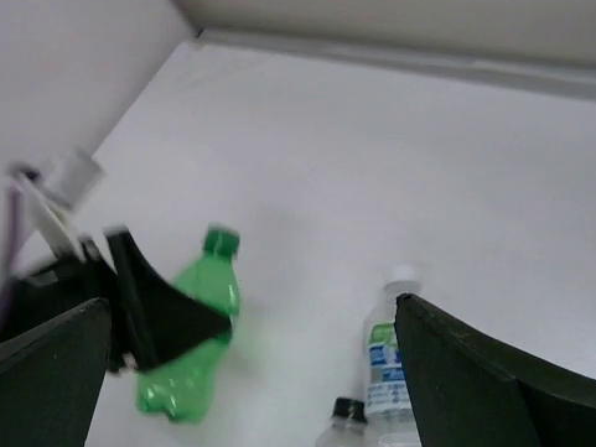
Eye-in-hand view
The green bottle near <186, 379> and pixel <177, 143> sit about 456 millimeters from each other.
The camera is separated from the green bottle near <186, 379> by 359 millimeters.
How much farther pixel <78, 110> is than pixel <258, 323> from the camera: 287 millimeters.
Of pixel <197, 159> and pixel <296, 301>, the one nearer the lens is pixel <296, 301>.
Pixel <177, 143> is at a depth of 735 millimeters.
